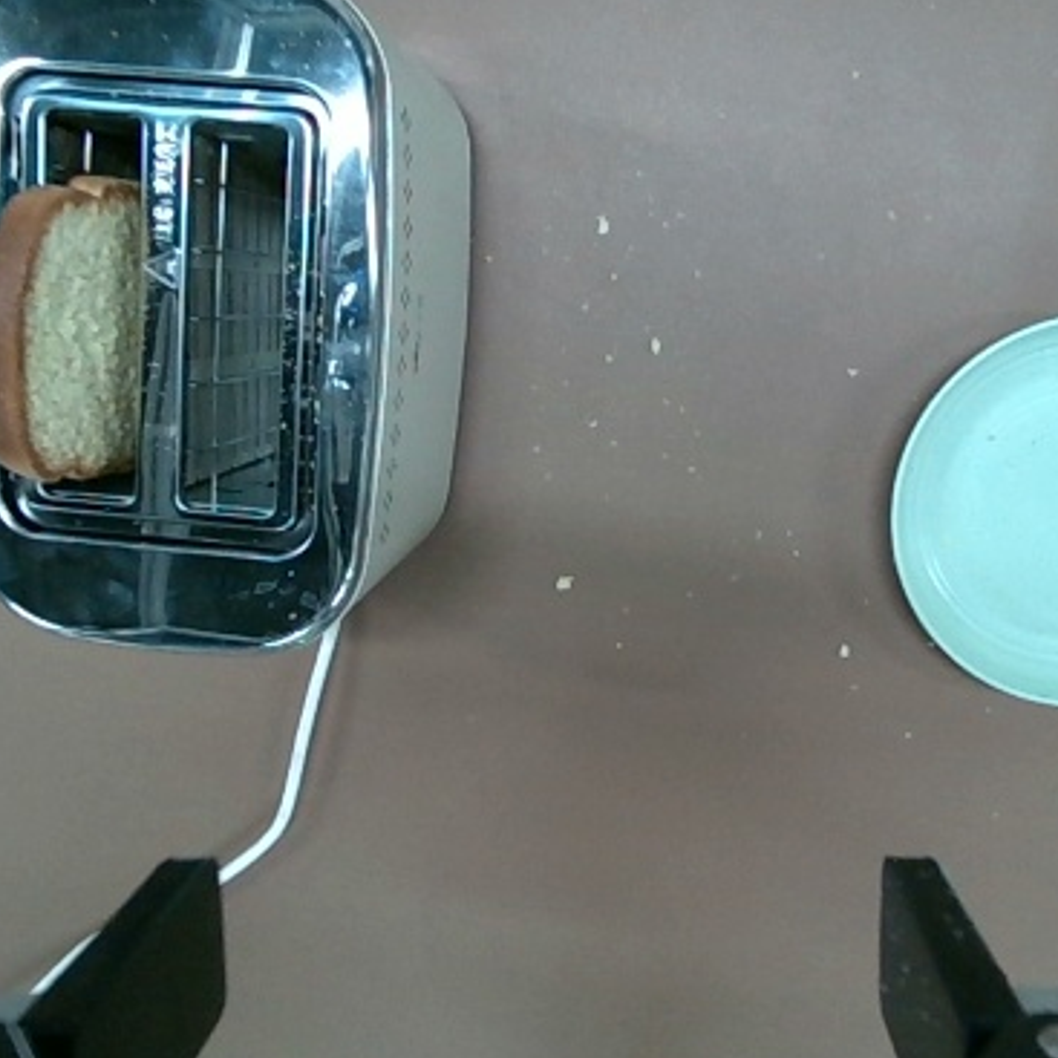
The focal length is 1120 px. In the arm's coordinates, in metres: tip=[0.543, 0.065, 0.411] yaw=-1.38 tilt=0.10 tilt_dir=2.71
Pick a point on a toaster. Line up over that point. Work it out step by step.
Toaster: at (292, 151)
Spot straight below the gripper: (651, 446)
Gap right in the image ≈ -0.114 m
Gap up in the image ≈ 0.131 m
Image right, in the arm's axes = (cos(yaw), sin(yaw)) = (cos(-1.38), sin(-1.38)) = (0.190, -0.982)
Image up, in the arm's axes = (-sin(yaw), cos(yaw)) = (0.982, 0.190)
Move = gap right * image right + gap up * image up = -0.114 * (0.190, -0.982) + 0.131 * (0.982, 0.190) = (0.107, 0.137) m
New position = tip + move = (0.543, 0.065) + (0.107, 0.137) = (0.650, 0.202) m
Length of the move = sqrt(0.107^2 + 0.137^2) = 0.174 m
Lined up to begin with (within 0.02 m)? 0.174 >= 0.02, so no
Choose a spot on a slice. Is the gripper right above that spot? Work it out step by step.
Slice: at (56, 295)
Spot straight below the gripper: (651, 446)
Gap right in the image ≈ -0.186 m
Gap up in the image ≈ 0.085 m
Image right, in the arm's axes = (cos(yaw), sin(yaw)) = (cos(-1.38), sin(-1.38)) = (0.190, -0.982)
Image up, in the arm's axes = (-sin(yaw), cos(yaw)) = (0.982, 0.190)
Move = gap right * image right + gap up * image up = -0.186 * (0.190, -0.982) + 0.085 * (0.982, 0.190) = (0.048, 0.199) m
New position = tip + move = (0.543, 0.065) + (0.048, 0.199) = (0.591, 0.264) m
Length of the move = sqrt(0.048^2 + 0.199^2) = 0.205 m
Lined up (within 0.02 m)? 0.205 >= 0.02, so no
